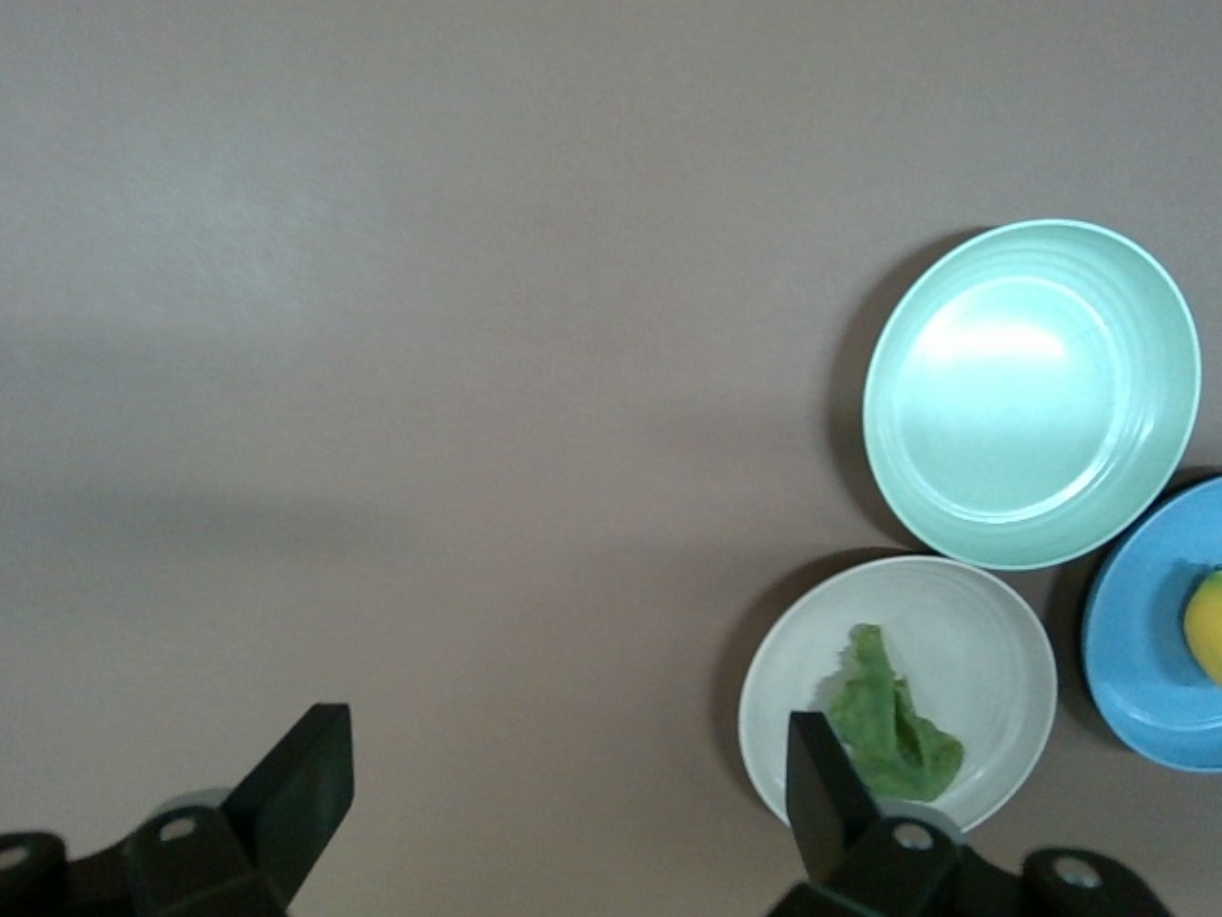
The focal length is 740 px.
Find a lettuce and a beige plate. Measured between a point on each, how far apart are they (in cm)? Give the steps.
Lettuce: pixel (892, 730), depth ≈ 43.0 cm
Beige plate: pixel (995, 644), depth ≈ 45.8 cm
Difference in the image plane ≈ 8.6 cm
Depth difference = 45.8 − 43.0 = 2.8 cm
Straight-line distance = √(difference in the image plane² + depth difference²) = √(8.6² + 2.8²) = 9.0 cm
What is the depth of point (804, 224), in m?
0.413
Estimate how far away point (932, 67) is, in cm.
40.2
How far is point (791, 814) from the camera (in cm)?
14.4
